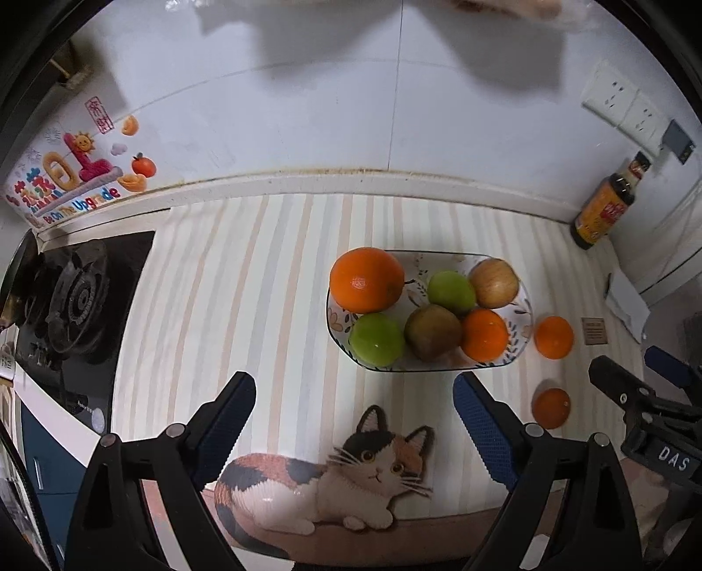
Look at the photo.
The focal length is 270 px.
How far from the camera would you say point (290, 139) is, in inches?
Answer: 13.5 in
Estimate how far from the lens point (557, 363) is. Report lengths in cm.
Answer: 31.4 cm
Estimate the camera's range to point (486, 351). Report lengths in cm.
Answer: 27.9 cm
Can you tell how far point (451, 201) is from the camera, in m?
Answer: 0.432 m
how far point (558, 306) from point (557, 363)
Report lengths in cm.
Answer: 9.6 cm
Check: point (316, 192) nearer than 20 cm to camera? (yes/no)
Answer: no
